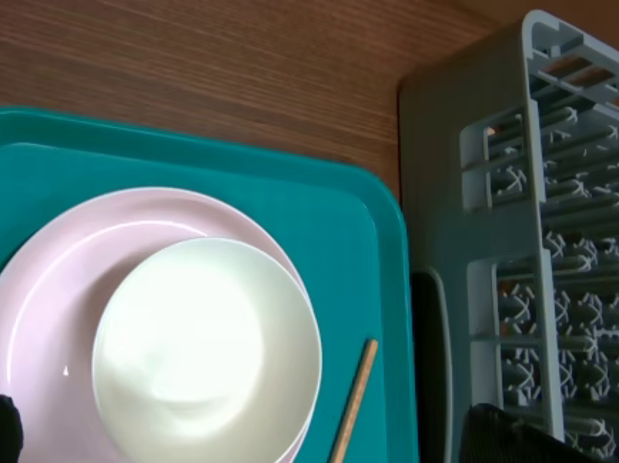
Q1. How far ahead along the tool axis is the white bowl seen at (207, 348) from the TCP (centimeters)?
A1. approx. 14.7 centimeters

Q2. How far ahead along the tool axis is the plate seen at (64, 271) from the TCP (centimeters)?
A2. approx. 13.8 centimeters

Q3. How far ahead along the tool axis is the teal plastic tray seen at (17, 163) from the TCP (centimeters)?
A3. approx. 16.9 centimeters

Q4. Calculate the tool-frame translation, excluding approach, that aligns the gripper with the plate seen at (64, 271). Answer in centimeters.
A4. left: 9.0 centimeters; down: 3.8 centimeters

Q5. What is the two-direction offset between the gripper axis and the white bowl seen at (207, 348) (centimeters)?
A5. left: 2.0 centimeters; down: 9.3 centimeters

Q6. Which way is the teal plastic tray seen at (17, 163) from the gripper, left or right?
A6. left

